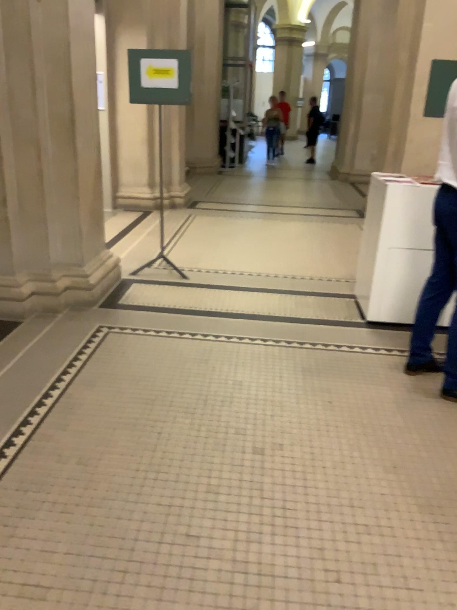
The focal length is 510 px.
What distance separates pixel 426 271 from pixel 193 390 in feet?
6.17

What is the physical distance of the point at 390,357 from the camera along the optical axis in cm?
317

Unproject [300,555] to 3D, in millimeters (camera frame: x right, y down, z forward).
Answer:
(247, 876, 1749)

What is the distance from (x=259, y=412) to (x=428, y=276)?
1.32 metres

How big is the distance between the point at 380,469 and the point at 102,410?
4.34 ft

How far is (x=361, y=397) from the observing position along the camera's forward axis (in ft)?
8.93

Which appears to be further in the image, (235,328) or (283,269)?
(283,269)

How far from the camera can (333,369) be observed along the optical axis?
3014 mm

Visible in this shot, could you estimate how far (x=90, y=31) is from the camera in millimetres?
3432

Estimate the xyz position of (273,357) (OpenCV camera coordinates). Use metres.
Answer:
(0.28, 0.36, 3.13)

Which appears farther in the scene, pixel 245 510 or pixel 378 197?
pixel 378 197

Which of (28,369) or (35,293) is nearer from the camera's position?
(28,369)

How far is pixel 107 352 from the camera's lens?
3.10 meters

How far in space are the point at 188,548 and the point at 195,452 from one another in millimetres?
518

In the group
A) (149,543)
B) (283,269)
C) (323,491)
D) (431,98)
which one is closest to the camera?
(149,543)

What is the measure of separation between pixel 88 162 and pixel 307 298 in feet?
6.37

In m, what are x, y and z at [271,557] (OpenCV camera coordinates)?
(0.15, 0.88, 1.73)

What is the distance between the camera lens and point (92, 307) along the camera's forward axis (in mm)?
3723

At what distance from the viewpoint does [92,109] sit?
142 inches

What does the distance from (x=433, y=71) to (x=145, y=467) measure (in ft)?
12.1

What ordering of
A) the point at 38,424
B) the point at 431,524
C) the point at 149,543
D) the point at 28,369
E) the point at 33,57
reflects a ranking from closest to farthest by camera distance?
1. the point at 149,543
2. the point at 431,524
3. the point at 38,424
4. the point at 28,369
5. the point at 33,57

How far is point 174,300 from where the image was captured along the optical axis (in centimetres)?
393

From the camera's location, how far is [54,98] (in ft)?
11.1
